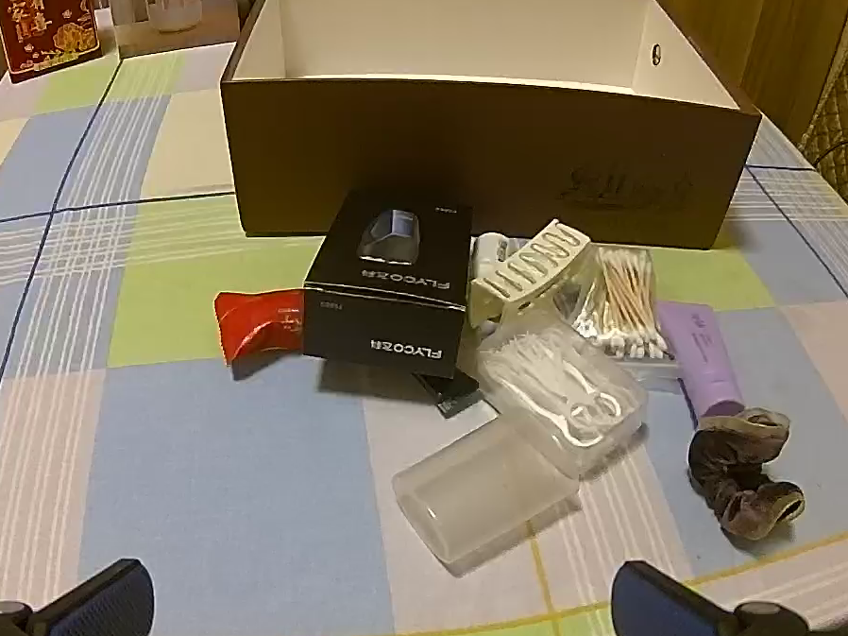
Looking at the picture, would you say the black Flyco box at (383, 295) is left or right of the brown box at (525, 94)?
1: left 2: right
Answer: 1
Getting the brown box at (525, 94) to the purple tube means moving it which way on screen, right or left?
1: left 2: right
Answer: 2
Does the width of the black Flyco box at (383, 295) exceed 2 inches?
1: Yes 2: No
Answer: 1
If you start at the brown box at (525, 94) and move toward the purple tube in the picture, do you go down or up?
1: down 2: up
Answer: 1
in the picture, is the black Flyco box at (383, 295) down or up relative to the brown box at (525, 94)?
1: down 2: up
Answer: 1
